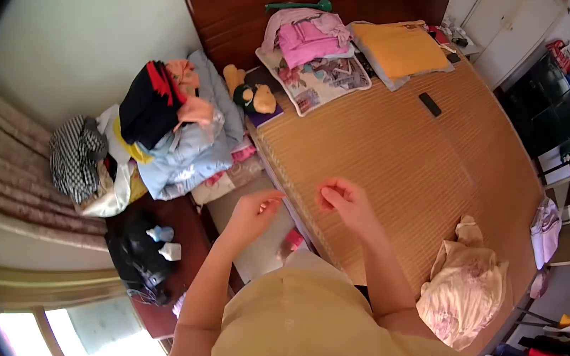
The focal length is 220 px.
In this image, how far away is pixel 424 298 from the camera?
0.664 m

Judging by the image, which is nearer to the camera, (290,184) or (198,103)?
(198,103)

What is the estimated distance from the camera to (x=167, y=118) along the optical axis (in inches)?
23.84

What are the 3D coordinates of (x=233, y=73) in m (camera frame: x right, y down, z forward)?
(-0.229, -0.456, 0.865)

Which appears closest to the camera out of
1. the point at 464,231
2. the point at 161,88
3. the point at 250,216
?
the point at 250,216

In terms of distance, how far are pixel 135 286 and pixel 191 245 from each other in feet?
1.261

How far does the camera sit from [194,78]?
0.743 m

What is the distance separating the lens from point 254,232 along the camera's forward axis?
37.2 centimetres

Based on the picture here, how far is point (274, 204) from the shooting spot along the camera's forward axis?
422 mm

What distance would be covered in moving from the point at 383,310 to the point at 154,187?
0.870 meters

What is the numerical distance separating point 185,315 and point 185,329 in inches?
1.00

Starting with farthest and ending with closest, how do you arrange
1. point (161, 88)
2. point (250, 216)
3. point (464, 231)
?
point (464, 231), point (161, 88), point (250, 216)

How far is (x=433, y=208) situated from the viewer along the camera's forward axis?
2.797 feet

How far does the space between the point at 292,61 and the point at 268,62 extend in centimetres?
12.9

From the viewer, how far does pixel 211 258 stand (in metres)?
0.353

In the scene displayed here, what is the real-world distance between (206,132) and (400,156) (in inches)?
32.97

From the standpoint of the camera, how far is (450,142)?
37.05 inches

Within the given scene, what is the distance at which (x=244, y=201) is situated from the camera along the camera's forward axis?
0.383 metres

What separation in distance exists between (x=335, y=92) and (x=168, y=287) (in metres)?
1.217

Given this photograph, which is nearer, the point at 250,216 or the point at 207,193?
the point at 250,216

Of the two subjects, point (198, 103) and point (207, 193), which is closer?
point (198, 103)

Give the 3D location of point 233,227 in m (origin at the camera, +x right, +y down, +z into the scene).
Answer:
(-0.092, 0.087, 0.374)

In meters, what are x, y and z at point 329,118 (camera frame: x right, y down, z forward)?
(0.198, -0.267, 0.940)
